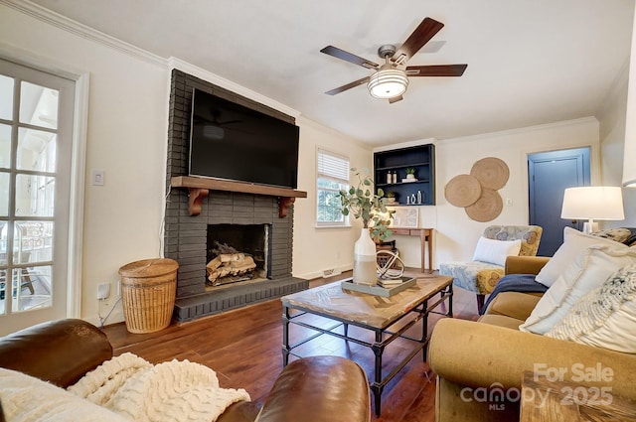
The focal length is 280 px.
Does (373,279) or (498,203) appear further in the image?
(498,203)

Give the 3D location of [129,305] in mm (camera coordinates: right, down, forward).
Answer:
(-1495, 749, 2197)

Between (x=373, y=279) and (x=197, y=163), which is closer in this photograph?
(x=373, y=279)

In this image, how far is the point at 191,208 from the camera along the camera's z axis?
2682 mm

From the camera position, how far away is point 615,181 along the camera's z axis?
306 cm

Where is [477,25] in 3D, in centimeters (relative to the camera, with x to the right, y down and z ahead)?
(118, -138, 205)

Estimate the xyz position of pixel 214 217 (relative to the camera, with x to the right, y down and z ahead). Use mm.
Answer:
(-1102, 74, 2938)

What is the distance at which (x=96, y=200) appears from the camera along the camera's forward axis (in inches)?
89.6

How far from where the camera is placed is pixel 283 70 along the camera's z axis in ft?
8.94

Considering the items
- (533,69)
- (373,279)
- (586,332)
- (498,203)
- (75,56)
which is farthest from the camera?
(498,203)

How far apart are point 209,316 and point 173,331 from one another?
345 mm

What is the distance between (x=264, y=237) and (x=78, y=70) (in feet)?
7.73

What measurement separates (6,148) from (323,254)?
3.59 metres

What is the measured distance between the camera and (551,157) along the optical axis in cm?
450

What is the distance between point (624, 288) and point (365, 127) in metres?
3.91

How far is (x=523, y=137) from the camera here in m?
4.25

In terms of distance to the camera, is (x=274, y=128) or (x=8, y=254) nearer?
(x=8, y=254)

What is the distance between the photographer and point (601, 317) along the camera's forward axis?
82 cm

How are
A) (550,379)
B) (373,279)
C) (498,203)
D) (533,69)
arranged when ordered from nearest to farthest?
1. (550,379)
2. (373,279)
3. (533,69)
4. (498,203)

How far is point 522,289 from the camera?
1865 mm

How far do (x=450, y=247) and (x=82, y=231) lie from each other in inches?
195

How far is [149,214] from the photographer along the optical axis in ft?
8.45

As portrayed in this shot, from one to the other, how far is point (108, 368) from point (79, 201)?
1941 millimetres
